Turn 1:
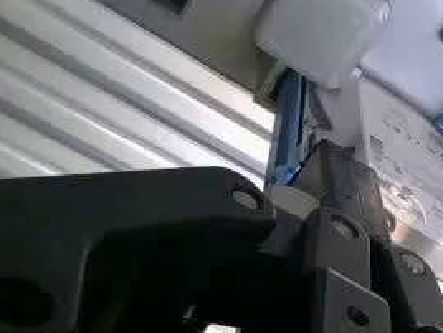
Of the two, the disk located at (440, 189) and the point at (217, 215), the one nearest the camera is the point at (217, 215).
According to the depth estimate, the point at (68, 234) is 8.8 centimeters from the camera.
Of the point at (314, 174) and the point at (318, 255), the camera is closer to the point at (318, 255).
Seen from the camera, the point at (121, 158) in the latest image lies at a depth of 36.9 centimeters.
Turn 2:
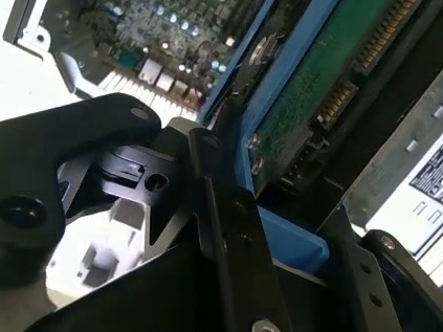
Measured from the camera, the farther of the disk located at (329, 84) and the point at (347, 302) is the disk located at (329, 84).
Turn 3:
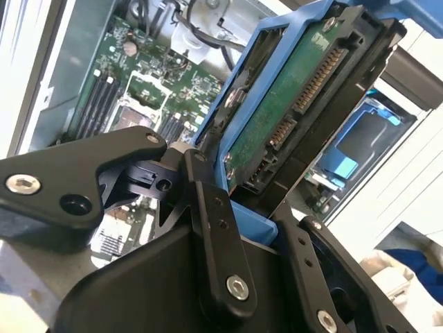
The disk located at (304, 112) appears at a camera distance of 10.5 centimeters.
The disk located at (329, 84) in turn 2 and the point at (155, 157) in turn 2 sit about 5.1 centimeters from each other.
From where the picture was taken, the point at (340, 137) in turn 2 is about 11.2 centimeters away.
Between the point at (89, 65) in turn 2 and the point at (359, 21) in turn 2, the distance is 30.3 centimeters.
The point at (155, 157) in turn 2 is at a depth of 10.8 centimeters.
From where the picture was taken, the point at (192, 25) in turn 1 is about 32.7 centimeters away.
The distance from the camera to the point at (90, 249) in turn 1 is 8.7 centimeters.
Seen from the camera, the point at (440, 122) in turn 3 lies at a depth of 53.2 centimeters.
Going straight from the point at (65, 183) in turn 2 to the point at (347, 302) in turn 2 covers 6.7 centimeters.
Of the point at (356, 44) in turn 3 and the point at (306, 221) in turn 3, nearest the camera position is the point at (356, 44) in turn 3.
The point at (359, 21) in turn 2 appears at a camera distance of 11.1 centimeters.
